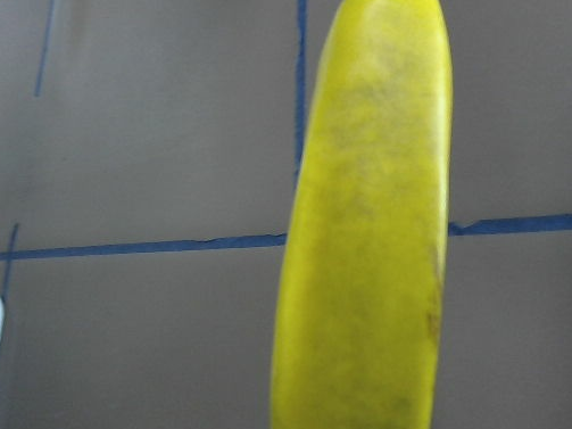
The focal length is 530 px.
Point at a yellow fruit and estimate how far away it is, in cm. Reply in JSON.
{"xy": [357, 315], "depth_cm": 10.5}
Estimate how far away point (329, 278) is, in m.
0.109
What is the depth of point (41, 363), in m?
0.551
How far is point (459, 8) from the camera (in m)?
0.396
